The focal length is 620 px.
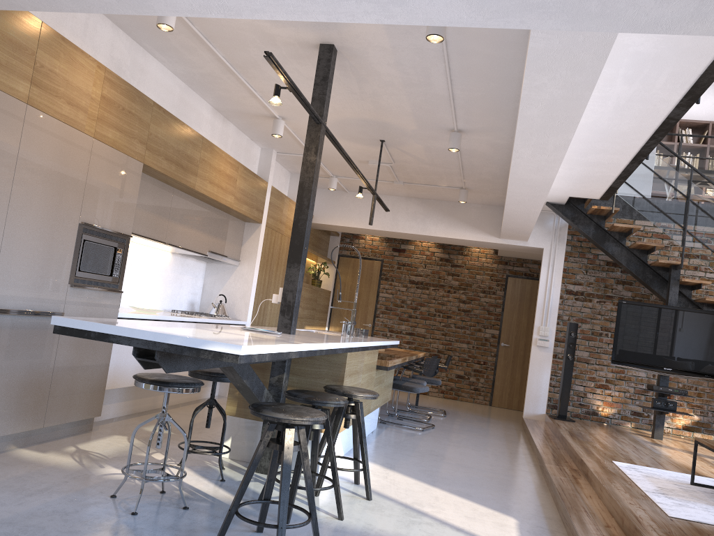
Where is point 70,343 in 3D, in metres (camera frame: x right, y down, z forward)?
(-1.88, 0.43, 4.06)

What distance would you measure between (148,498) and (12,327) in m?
1.29

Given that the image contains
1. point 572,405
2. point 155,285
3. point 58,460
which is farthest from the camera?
point 572,405

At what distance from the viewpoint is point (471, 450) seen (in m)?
5.82

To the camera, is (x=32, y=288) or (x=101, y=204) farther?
(x=101, y=204)

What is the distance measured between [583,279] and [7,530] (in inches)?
283

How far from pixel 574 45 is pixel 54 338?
3.41 meters

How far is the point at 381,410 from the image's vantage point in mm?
7624

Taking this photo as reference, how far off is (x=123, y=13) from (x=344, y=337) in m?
2.96

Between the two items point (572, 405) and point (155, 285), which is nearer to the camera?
point (155, 285)

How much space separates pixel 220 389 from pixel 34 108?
4.13m

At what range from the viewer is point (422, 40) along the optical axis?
3913 millimetres

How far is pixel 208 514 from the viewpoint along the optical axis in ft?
10.1

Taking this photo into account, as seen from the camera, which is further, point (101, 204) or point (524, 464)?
point (524, 464)

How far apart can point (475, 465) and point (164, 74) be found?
411 cm

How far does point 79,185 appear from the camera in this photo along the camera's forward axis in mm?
3956

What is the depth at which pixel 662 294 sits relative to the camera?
7470mm

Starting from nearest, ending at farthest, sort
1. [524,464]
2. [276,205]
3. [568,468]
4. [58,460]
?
[58,460] < [568,468] < [524,464] < [276,205]

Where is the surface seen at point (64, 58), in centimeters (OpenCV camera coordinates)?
(-174, -130, 368)

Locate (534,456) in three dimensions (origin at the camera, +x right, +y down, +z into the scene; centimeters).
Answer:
(171, 173, 596)

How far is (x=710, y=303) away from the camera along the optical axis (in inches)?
287

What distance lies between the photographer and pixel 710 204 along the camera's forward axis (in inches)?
275

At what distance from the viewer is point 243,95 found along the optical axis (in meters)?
5.44
